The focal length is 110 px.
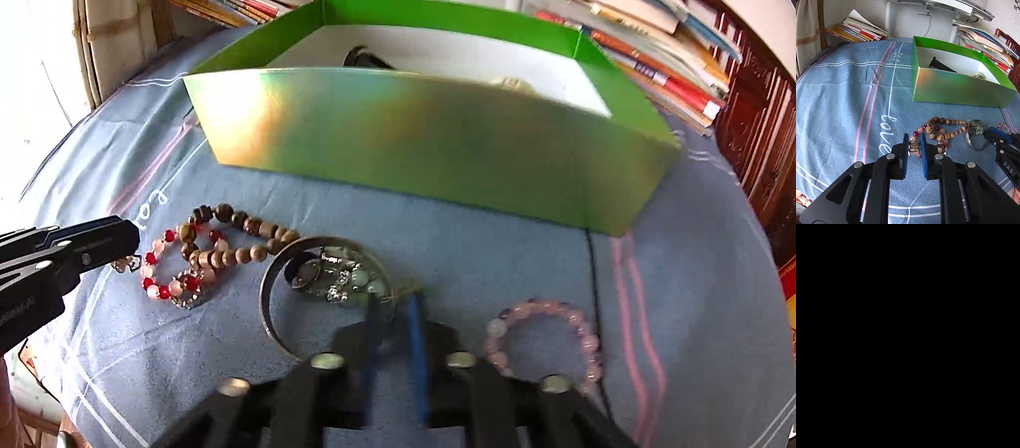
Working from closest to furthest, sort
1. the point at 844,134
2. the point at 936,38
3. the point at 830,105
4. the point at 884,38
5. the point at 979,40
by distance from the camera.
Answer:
1. the point at 844,134
2. the point at 830,105
3. the point at 979,40
4. the point at 884,38
5. the point at 936,38

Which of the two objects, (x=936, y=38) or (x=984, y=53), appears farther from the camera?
(x=936, y=38)

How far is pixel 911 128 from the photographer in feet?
0.556

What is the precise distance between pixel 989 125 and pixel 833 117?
325 millimetres

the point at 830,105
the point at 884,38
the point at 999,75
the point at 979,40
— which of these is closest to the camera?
the point at 830,105

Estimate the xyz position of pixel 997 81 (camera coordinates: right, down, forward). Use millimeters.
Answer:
(285, -96, 237)

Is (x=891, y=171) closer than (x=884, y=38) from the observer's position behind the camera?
Yes

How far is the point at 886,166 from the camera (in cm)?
6.7

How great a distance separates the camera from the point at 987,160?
5.36 inches

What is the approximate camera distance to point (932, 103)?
20.3 cm

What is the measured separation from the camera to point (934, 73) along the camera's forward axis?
146 mm

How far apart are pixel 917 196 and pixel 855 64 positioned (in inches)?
13.72

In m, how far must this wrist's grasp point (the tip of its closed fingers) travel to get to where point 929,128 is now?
0.037

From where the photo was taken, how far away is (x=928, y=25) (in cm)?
43.8

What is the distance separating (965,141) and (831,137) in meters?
0.230

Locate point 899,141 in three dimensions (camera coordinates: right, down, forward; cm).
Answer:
(-1.4, 4.4, 15.5)

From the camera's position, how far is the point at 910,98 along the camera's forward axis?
20.6 centimetres

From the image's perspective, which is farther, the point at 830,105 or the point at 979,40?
the point at 979,40

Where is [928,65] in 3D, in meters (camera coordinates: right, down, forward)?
(0.057, -0.133, 0.282)

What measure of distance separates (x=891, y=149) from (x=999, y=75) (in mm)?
364

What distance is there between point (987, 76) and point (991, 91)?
181 millimetres

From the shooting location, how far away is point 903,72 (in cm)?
25.8

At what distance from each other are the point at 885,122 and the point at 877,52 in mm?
287

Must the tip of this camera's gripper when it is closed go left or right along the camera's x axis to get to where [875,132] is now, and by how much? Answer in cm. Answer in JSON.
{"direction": "left", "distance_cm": 5.8}

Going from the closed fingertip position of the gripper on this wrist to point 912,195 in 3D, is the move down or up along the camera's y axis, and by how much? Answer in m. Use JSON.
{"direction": "down", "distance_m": 0.080}

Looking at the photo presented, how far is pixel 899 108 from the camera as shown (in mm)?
190

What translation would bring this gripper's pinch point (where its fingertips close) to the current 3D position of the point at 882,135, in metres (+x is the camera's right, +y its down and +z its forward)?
(-0.045, 0.005, 0.026)
